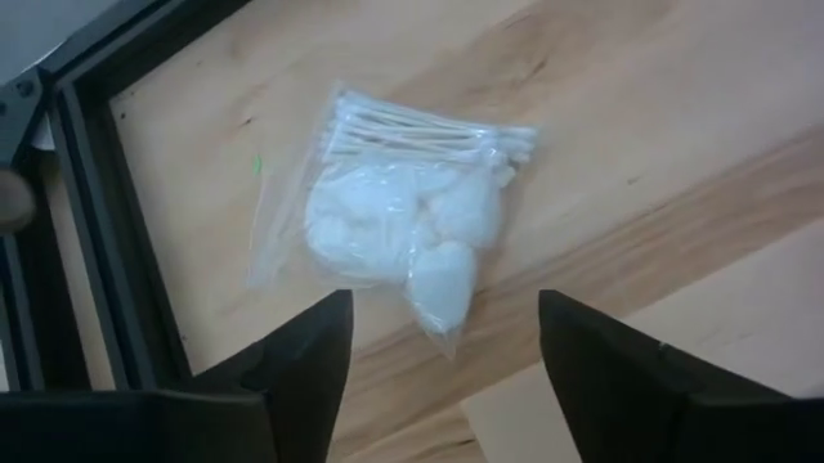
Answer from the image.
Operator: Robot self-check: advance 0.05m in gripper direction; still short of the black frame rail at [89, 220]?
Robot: Yes
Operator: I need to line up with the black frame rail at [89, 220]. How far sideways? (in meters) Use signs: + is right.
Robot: -0.168
